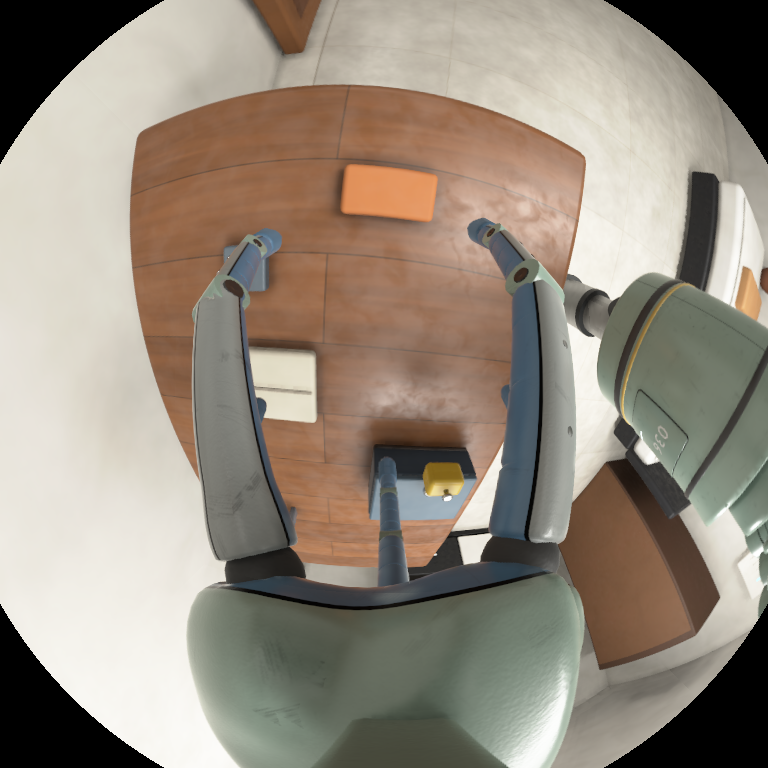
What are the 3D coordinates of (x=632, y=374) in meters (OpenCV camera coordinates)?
(0.376, -0.014, 0.279)

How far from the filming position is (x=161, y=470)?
0.55 m

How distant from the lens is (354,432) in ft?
1.67

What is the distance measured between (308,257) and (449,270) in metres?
0.20

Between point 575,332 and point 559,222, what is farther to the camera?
point 575,332

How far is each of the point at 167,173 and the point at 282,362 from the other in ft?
1.30

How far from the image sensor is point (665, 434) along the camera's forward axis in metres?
0.21

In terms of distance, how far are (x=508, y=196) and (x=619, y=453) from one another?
314.9 centimetres

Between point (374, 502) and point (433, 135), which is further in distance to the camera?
point (374, 502)

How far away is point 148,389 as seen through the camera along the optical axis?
0.51m

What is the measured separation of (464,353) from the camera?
0.43m

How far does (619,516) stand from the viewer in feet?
5.57

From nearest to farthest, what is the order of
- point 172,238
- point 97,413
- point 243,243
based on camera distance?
1. point 243,243
2. point 172,238
3. point 97,413

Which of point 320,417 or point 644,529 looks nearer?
point 320,417

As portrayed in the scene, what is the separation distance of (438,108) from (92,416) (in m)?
0.81

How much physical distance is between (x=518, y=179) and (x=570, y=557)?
3704mm

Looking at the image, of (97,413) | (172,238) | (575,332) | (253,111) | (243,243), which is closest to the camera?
(243,243)

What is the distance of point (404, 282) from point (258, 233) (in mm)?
282

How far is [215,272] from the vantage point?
1.093 ft

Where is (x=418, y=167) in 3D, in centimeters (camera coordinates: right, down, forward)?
(4.6, -29.1, 27.4)

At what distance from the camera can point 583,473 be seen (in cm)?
213.3

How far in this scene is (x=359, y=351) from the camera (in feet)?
1.38

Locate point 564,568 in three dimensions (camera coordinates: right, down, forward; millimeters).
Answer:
(2816, 2878, 2773)
